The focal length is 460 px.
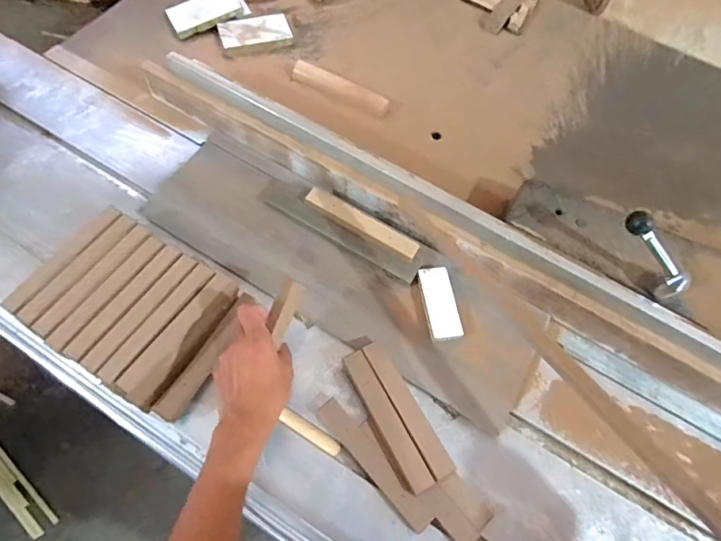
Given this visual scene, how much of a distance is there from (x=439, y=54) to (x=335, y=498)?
77.8cm

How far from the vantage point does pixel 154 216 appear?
2.137 feet

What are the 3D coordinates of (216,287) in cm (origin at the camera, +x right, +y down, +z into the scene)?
(-17.8, 2.1, 56.6)

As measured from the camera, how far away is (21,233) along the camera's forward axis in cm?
63.5

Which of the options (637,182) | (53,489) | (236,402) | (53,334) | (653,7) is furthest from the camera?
(53,489)

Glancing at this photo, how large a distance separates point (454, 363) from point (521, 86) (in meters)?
0.548

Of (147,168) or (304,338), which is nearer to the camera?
(304,338)

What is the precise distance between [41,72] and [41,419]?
0.971 meters

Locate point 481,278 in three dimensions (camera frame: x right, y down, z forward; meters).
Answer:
(0.159, 0.011, 0.620)

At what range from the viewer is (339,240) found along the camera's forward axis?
2.131 ft

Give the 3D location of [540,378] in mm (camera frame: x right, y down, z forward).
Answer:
(233, 140, 610)

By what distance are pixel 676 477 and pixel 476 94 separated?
2.149ft

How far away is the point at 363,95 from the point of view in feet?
2.574

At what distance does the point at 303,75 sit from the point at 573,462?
28.04 inches

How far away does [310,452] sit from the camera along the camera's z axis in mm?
546

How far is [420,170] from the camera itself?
30.47 inches

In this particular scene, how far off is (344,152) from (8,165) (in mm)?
511

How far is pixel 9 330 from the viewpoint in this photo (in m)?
0.593

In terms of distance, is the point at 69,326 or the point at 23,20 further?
the point at 23,20

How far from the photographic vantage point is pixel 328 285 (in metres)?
0.633

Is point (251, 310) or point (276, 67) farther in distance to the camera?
point (276, 67)

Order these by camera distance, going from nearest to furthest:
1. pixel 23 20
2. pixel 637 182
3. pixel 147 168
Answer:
1. pixel 147 168
2. pixel 637 182
3. pixel 23 20

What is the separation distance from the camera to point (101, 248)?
1.877ft
